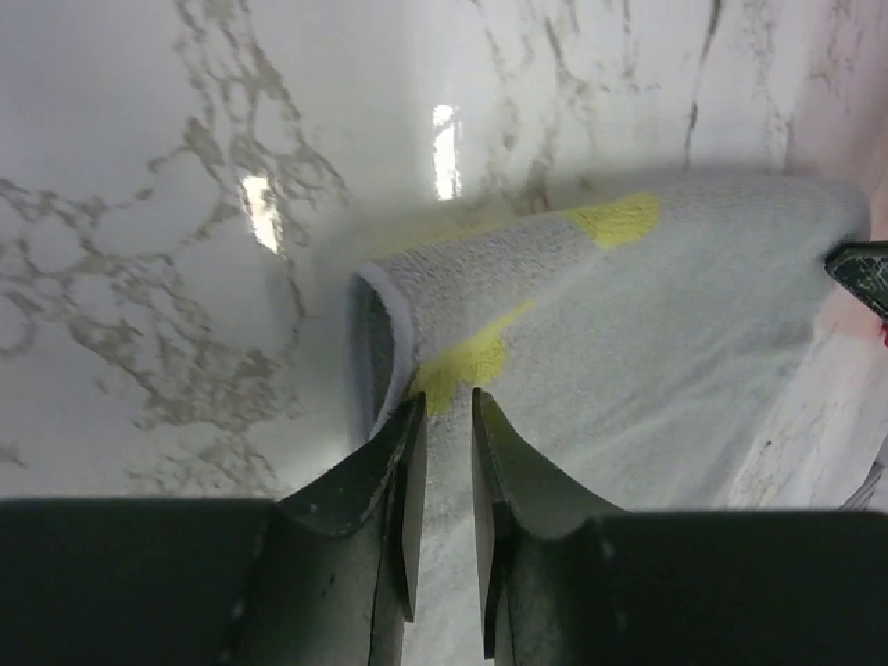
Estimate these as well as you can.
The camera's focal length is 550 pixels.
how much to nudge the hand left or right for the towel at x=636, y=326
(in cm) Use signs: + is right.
7

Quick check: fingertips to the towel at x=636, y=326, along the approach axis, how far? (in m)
0.05

